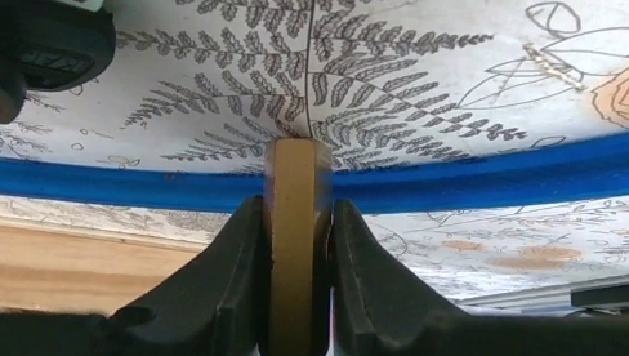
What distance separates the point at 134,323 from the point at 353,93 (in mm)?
63

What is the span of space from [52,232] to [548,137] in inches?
12.17

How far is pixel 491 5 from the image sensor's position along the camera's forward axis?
0.078 meters

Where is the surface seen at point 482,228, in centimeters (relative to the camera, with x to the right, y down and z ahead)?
(6.8, 2.0, 22.6)

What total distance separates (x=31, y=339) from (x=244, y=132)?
11.1 cm

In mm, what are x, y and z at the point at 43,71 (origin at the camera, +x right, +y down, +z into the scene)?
(-44, -17, 87)

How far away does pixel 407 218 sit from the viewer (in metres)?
0.220

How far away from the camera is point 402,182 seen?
155 millimetres

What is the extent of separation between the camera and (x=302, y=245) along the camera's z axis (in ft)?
0.383

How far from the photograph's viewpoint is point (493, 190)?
0.140 meters

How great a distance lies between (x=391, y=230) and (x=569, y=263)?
0.348 feet

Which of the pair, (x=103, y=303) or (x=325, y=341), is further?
(x=103, y=303)

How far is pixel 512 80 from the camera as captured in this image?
100mm

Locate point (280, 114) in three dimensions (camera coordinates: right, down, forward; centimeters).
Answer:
(-0.8, -1.5, 12.8)

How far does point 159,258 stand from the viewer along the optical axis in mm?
348

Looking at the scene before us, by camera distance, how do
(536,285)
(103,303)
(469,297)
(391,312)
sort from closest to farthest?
(391,312)
(103,303)
(536,285)
(469,297)

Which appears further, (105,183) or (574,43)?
(105,183)

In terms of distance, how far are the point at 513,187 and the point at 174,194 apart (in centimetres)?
10.8

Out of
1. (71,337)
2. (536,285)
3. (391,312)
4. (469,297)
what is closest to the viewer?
(71,337)

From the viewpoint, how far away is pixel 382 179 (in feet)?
0.521

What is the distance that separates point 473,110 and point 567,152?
1.11 inches

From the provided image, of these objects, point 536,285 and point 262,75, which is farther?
point 536,285

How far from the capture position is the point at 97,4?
3.08 inches
